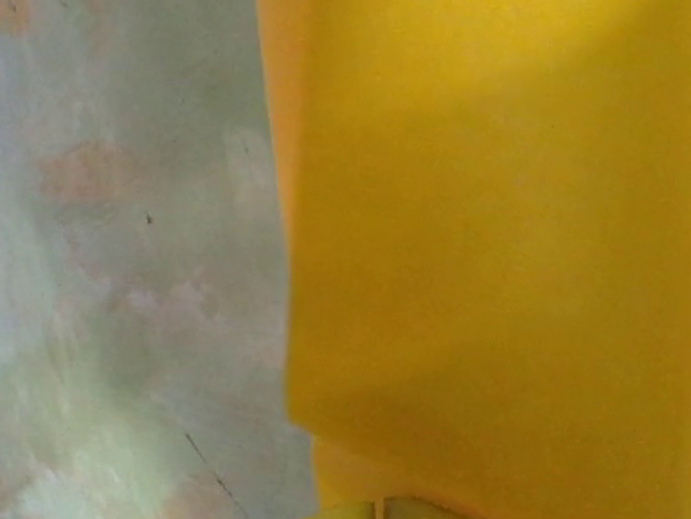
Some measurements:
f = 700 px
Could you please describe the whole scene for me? A close-up view shows smooth, yellow, sheet-like material filling the right side, with a more orange layer showing along its left edge. To the left is a mottled grey-green surface with pinkish patches and a few dark marks. What look like the tips of a gripper are just visible at the bottom edge.
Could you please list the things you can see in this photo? Yellow sheets, a mottled surface, gripper tips
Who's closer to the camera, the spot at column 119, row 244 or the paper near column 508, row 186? The paper near column 508, row 186.
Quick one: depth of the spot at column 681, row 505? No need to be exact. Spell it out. Six centimetres.
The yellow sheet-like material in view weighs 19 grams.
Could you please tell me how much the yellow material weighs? 19 grams
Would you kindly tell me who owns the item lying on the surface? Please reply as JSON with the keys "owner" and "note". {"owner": null, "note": "The photo can't show who owns it."}
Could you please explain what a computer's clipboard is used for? It temporarily holds copied or cut content so that it can be pasted elsewhere.
